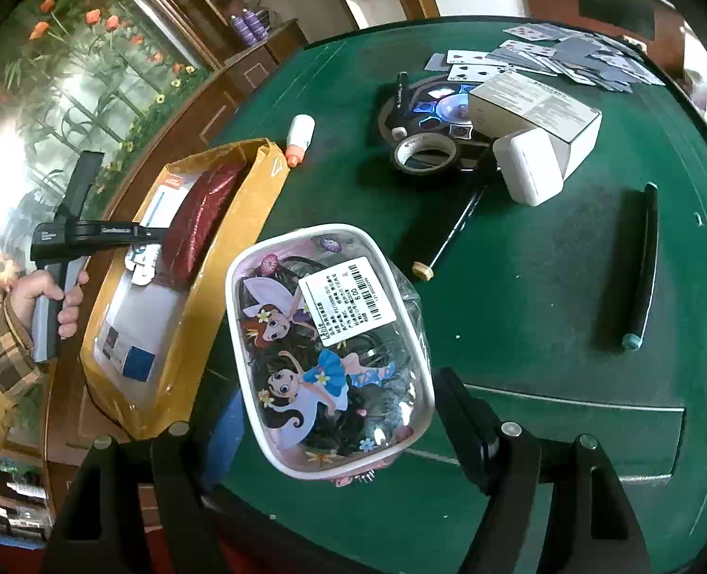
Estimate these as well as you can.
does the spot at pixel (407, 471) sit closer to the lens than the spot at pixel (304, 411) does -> nope
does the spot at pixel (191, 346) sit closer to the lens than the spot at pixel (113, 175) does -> yep
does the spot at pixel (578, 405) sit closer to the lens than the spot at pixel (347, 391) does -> nope
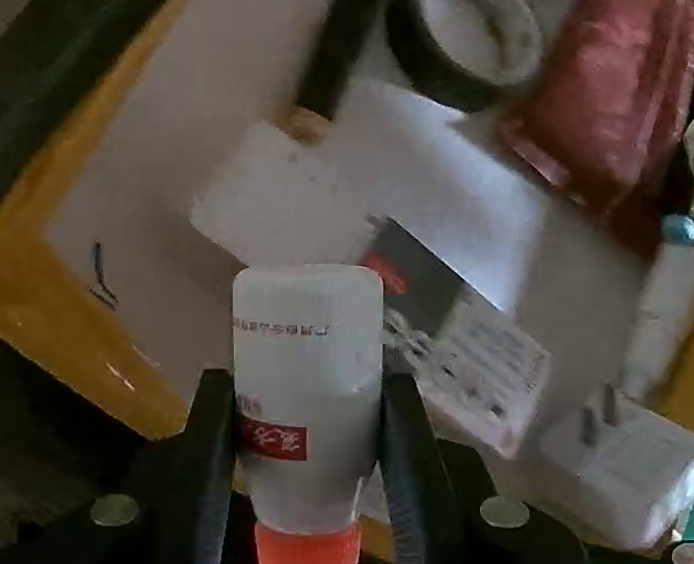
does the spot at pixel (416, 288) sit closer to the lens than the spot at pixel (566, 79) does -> yep
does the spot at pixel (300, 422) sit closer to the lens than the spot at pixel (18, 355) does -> yep
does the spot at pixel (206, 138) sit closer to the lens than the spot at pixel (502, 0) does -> yep
